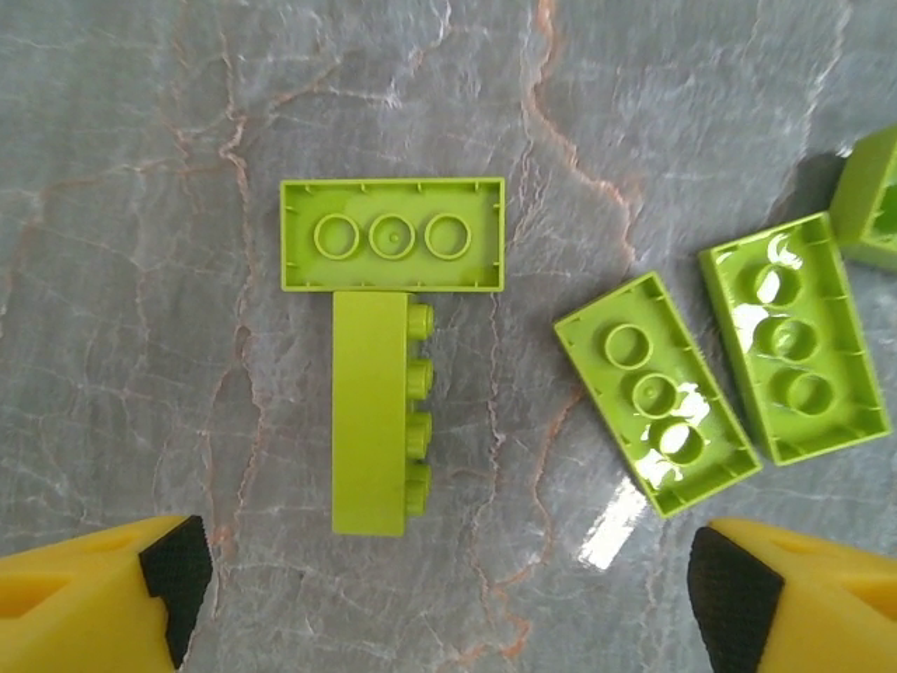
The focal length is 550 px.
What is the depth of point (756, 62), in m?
0.159
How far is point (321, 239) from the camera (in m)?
0.160
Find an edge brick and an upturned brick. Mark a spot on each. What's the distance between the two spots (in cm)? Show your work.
Edge brick: pixel (876, 196), depth ≈ 13.7 cm
Upturned brick: pixel (391, 234), depth ≈ 15.9 cm
Offset in the image plane ≈ 12.3 cm
Depth offset = 15.9 - 13.7 = 2.2 cm
Total distance = sqrt(offset in the image plane^2 + depth offset^2) = sqrt(12.3^2 + 2.2^2) = 12.5 cm
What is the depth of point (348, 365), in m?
0.141
